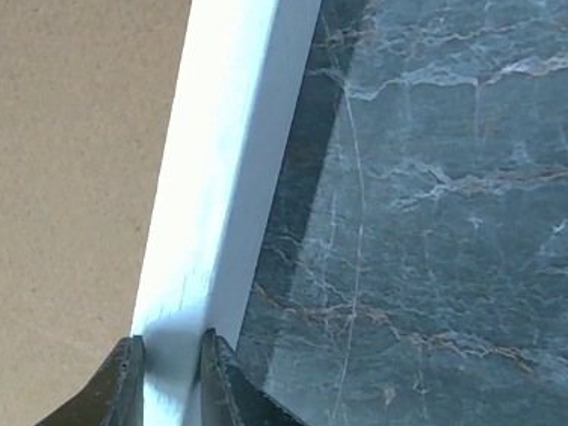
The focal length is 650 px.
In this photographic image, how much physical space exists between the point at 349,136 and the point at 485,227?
0.034 meters

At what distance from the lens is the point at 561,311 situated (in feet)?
0.463

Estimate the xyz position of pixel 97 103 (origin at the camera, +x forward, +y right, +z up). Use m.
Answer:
(0.156, -0.045, 0.026)

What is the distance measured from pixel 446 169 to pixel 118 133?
7.4 cm

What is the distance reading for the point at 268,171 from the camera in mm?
152

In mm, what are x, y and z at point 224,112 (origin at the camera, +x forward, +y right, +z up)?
(139, -13, 21)

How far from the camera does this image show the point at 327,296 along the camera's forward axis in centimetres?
15.7

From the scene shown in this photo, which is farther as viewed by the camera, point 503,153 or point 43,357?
point 43,357

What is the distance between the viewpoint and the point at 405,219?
149 mm

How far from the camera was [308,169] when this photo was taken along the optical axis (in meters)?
0.155

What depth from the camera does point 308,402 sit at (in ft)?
0.532

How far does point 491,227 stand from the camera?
0.143 meters

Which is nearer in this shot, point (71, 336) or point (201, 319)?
point (201, 319)

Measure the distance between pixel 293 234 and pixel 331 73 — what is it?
3.7 centimetres

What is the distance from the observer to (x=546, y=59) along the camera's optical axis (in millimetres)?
137

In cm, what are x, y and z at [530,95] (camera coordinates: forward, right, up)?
(13.8, 4.7, 2.2)

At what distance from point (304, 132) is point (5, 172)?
78 millimetres

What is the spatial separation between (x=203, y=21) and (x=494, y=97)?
0.061m

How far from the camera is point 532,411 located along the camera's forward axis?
14.5cm

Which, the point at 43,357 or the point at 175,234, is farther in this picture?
the point at 43,357
